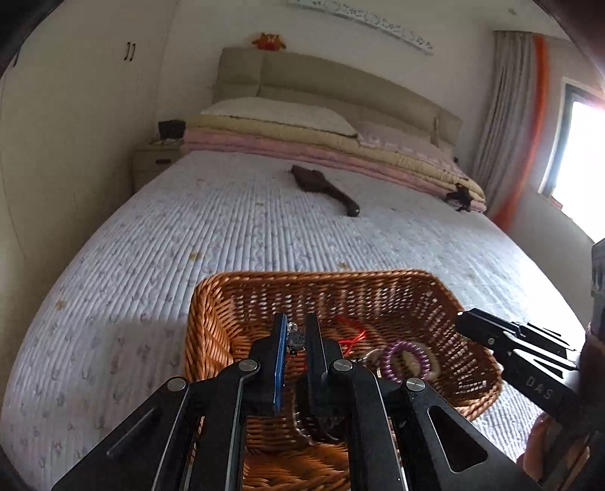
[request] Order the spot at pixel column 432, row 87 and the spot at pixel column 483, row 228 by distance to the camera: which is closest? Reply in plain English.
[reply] The spot at pixel column 483, row 228 is nearer.
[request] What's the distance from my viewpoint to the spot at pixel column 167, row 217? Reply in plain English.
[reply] Somewhere near 0.374 metres.
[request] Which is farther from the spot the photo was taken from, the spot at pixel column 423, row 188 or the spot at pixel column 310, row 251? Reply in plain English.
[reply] The spot at pixel column 423, row 188 lies farther out.
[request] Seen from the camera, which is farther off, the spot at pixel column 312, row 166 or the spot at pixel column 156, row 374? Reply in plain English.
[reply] The spot at pixel column 312, row 166 is more distant.
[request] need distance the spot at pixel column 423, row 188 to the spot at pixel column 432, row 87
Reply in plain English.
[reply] I get 1.128 metres.
